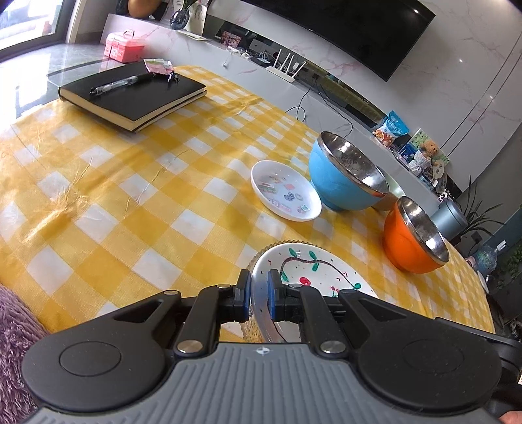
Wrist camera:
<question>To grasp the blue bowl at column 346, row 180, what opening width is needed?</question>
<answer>Looks like 10.5 cm.</answer>
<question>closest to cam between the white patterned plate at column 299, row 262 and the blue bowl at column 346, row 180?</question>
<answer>The closer one is the white patterned plate.</answer>
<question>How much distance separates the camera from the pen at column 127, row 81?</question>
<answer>Its depth is about 24.4 cm.</answer>
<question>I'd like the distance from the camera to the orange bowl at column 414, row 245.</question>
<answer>The orange bowl at column 414, row 245 sits about 26.1 cm away.</answer>
